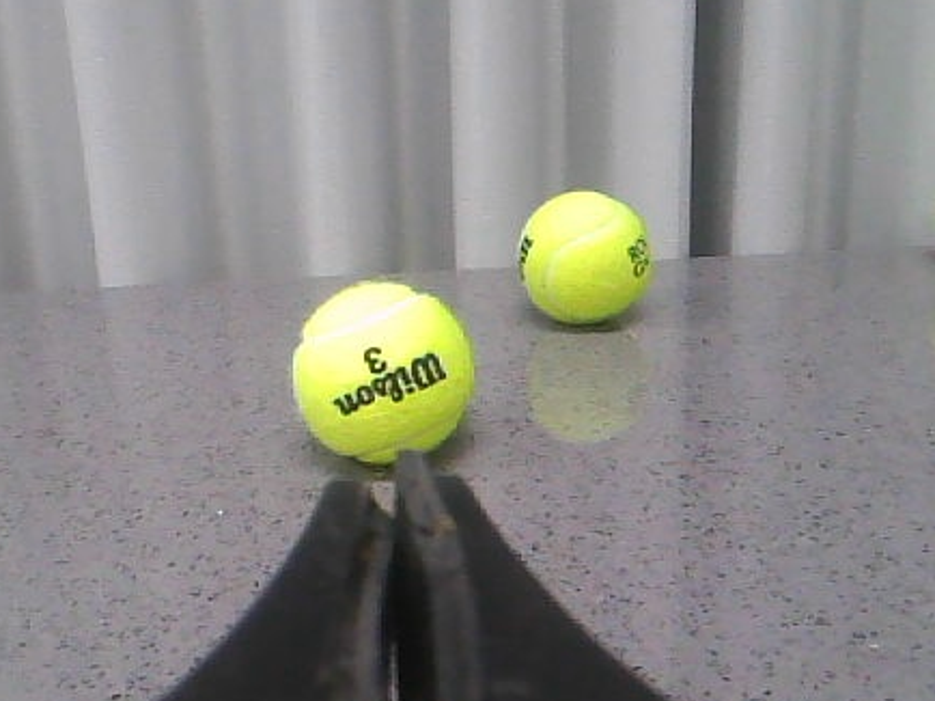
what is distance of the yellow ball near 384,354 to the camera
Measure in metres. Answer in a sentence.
The distance from the camera to the yellow ball near 384,354 comes out to 0.372 m.
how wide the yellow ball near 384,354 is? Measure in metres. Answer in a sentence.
The width across the yellow ball near 384,354 works out to 0.065 m.
